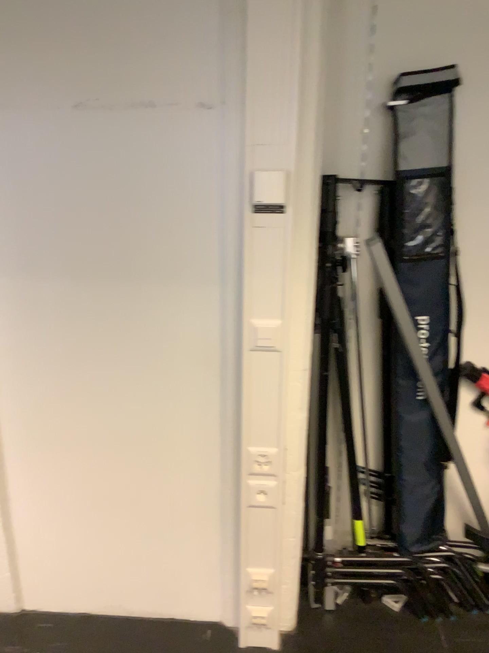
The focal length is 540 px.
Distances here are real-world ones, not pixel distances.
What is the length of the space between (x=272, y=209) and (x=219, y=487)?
0.90 meters

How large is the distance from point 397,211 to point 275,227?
18.0 inches

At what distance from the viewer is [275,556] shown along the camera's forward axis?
171 centimetres

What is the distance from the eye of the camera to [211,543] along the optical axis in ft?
5.85

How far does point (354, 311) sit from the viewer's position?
6.07 ft

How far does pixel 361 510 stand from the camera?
2.04 metres

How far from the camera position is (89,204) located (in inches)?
57.4

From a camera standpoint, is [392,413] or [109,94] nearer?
[109,94]

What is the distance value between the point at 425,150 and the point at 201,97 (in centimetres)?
65

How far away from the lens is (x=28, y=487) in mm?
1763

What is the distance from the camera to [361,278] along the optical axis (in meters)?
1.81

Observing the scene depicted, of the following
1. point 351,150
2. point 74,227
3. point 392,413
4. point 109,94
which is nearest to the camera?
point 109,94

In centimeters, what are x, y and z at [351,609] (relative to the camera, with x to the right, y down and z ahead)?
(39, 104, 193)

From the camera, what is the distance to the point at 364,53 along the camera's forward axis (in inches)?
62.8

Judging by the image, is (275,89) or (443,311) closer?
(275,89)

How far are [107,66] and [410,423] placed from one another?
1.37 meters

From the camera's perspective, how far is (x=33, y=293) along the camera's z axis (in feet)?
5.09

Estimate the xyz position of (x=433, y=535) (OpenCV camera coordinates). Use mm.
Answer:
(672, 766, 1914)

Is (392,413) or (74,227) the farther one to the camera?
(392,413)

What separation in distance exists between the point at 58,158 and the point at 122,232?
25 centimetres

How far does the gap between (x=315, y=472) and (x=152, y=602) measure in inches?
28.9

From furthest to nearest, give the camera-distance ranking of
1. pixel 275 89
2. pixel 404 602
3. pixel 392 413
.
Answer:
pixel 404 602, pixel 392 413, pixel 275 89

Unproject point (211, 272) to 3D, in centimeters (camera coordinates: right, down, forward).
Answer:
(-9, -13, 150)
